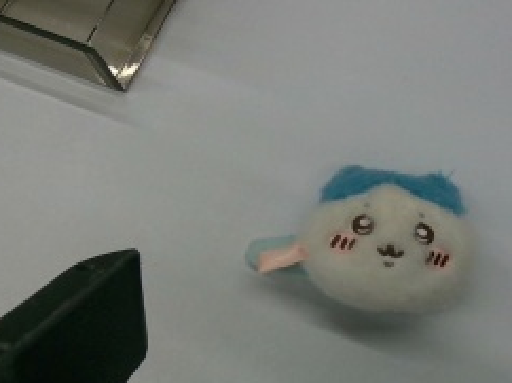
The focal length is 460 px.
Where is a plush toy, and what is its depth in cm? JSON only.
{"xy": [377, 248], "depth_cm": 15.4}
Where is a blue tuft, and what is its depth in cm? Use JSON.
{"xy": [356, 178], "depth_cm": 16.5}
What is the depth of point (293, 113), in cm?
21.1
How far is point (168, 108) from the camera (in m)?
0.211
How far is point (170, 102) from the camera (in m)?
0.212
